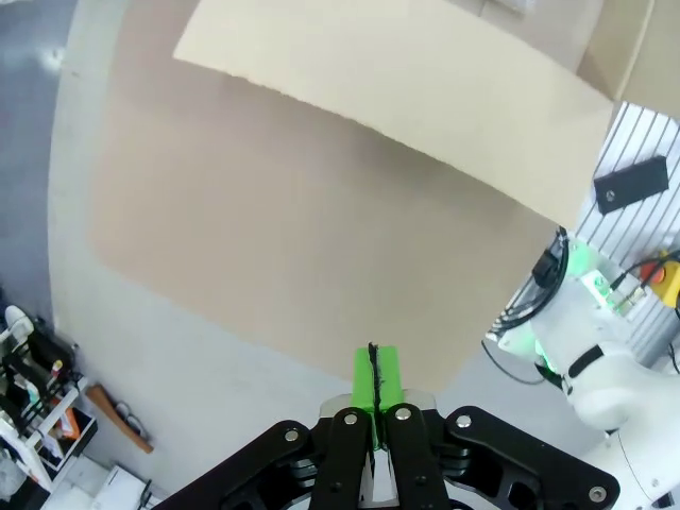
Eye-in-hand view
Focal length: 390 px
Pixel column 134, row 102 closer than 0.2 metres to the lens?
=> No
From where this photo was taken, how far away is pixel column 39, row 367? Tell me briefly.
=> The z-distance from the camera to pixel column 39, row 367 is 1.969 metres.
Looking at this photo, what's the depth of pixel column 435, row 109? Tell me briefly.
=> Seen from the camera, pixel column 435, row 109 lies at a depth of 0.248 metres.
how far away is pixel column 308, row 104 from the camera in this shot
Tell me briefly.
=> From the viewpoint of this photo, pixel column 308, row 104 is 0.399 metres away.
Does the camera see pixel column 378, row 289 from a shorter distance than pixel column 172, row 421?
=> Yes
Determine whether pixel column 459, row 100 is located at a distance greater than 0.2 metres from the camera.
=> Yes
Can you estimate how far pixel column 39, row 367 is from pixel column 172, row 421? Tell me briefly.
=> The Euclidean distance from pixel column 172, row 421 to pixel column 39, row 367 measures 1.024 metres.
